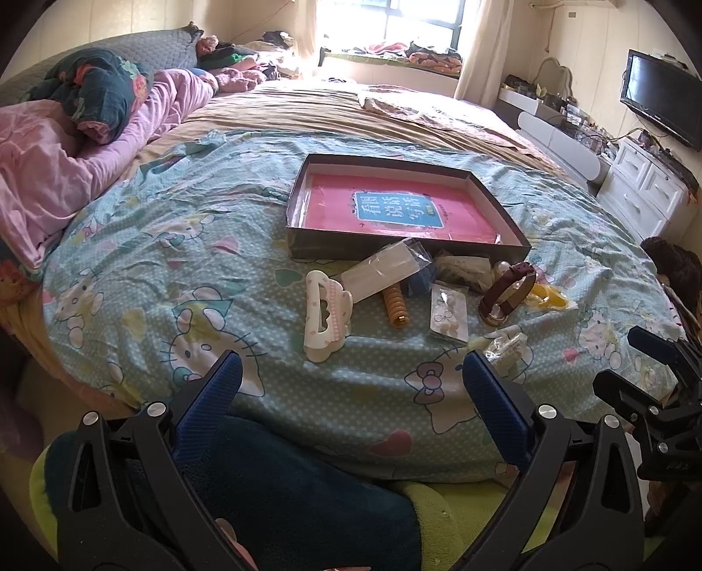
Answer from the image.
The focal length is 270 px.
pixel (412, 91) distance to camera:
55.4in
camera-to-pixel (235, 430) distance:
6.2in
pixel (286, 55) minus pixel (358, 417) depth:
60.1in
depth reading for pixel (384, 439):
7.5in
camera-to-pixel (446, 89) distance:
86.8in
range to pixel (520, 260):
12.0in
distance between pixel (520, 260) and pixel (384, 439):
10.8in
